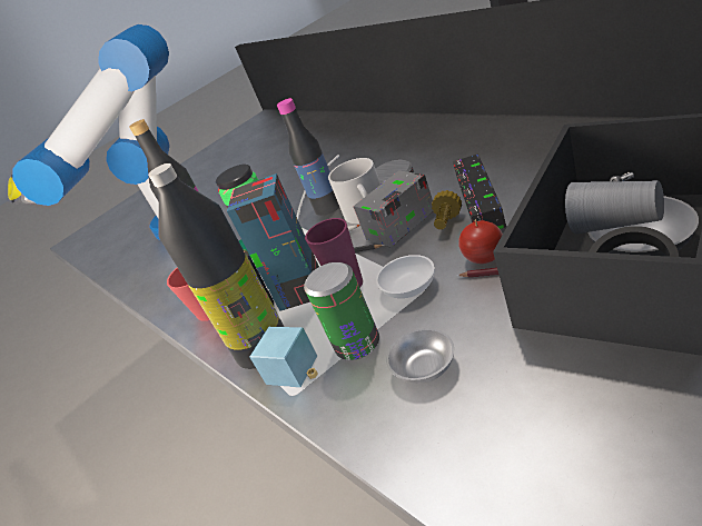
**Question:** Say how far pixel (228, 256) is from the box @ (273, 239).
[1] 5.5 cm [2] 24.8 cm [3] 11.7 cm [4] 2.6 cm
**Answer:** [3] 11.7 cm

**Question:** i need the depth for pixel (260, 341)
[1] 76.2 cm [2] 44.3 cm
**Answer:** [1] 76.2 cm

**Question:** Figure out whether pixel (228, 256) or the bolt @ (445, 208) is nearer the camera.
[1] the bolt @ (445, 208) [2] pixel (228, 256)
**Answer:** [2] pixel (228, 256)

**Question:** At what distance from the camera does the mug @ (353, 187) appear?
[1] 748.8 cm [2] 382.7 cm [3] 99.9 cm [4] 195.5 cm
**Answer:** [3] 99.9 cm

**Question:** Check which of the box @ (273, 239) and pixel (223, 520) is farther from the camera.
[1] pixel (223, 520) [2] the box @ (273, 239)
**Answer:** [1] pixel (223, 520)

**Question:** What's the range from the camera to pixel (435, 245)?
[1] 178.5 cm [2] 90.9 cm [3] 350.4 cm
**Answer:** [2] 90.9 cm

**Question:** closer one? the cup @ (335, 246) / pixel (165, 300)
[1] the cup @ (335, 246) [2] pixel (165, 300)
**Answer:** [1] the cup @ (335, 246)

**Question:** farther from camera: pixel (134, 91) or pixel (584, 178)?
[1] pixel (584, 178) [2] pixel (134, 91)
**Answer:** [2] pixel (134, 91)

